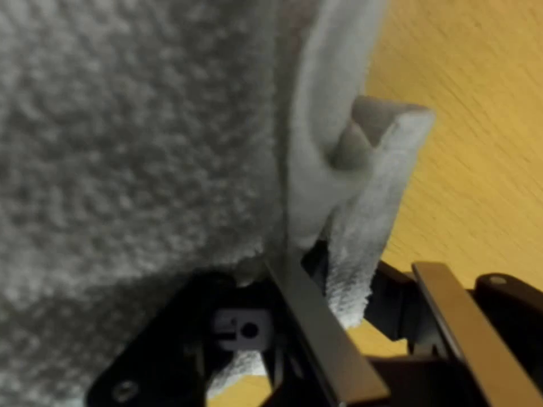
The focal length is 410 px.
Check whether the point at (138, 110) lies at a greater depth than the point at (246, 317). (yes/no) No
What's the straight distance from the point at (301, 302) over to the point at (64, 132)? Report lengths in cm. 6.7 cm
the point at (164, 168) further than 6.4 cm from cam
(yes/no) Yes
What is the distance between the point at (138, 110) and the point at (43, 22), measured point to point? Report lengths in cm. 2.3 cm
Let me check the distance from the point at (164, 168) to the point at (133, 259). Report lengths in cm. 2.4 cm
Given the point at (43, 22) and the point at (133, 259), return the one farther from the camera. The point at (133, 259)
